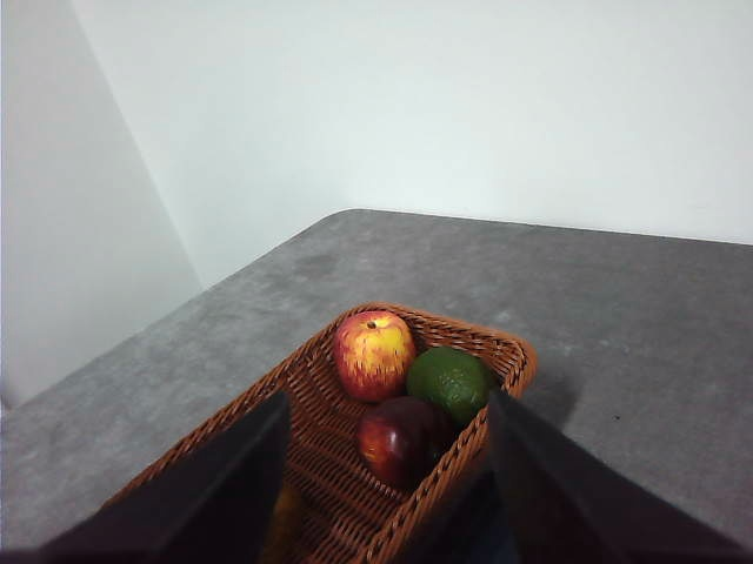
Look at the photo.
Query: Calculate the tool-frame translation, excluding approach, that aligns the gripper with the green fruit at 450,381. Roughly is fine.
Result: Right: 5 centimetres; down: 13 centimetres
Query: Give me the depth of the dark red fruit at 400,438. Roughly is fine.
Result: 34 centimetres
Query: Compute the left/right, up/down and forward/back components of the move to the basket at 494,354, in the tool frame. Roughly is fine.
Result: Right: 8 centimetres; down: 13 centimetres; forward: 25 centimetres
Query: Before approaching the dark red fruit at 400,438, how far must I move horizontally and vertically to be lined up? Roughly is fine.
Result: Right: 1 centimetre, down: 15 centimetres
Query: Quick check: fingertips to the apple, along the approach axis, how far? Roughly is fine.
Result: 27 centimetres
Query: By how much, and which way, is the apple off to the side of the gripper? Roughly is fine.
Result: Left: 1 centimetre
